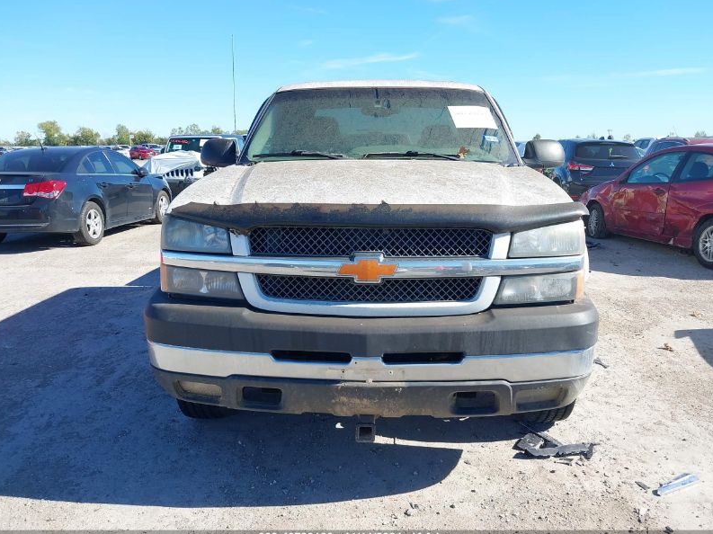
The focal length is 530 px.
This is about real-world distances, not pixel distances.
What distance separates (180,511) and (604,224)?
27.8 ft

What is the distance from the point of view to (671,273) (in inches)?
265

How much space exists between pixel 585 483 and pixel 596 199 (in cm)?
750

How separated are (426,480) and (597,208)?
25.5 ft

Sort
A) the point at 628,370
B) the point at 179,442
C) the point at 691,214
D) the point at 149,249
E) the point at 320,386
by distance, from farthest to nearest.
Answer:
the point at 149,249 → the point at 691,214 → the point at 628,370 → the point at 179,442 → the point at 320,386

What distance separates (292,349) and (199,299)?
527 mm

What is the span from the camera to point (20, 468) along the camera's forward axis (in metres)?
2.77

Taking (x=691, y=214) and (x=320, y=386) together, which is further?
(x=691, y=214)

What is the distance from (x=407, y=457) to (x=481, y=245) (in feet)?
4.18

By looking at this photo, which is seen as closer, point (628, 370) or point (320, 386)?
point (320, 386)

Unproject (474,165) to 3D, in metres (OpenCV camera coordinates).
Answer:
(0.70, -0.60, 3.14)

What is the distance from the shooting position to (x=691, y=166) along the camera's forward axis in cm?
720

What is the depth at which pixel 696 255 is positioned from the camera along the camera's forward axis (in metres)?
7.04

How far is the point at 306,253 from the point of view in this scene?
7.63 feet

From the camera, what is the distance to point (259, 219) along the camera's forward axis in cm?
230

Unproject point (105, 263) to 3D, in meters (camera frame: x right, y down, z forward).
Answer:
(-3.45, -0.04, 7.30)

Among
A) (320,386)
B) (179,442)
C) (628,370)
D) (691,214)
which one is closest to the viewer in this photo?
(320,386)

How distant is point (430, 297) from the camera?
7.65 feet

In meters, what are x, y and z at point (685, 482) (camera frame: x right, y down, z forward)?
(1.62, 1.06, 2.60)

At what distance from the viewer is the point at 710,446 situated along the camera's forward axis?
2.92 m

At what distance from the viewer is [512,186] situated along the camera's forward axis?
268cm

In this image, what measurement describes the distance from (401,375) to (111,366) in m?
2.69

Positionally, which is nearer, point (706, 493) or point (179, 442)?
point (706, 493)
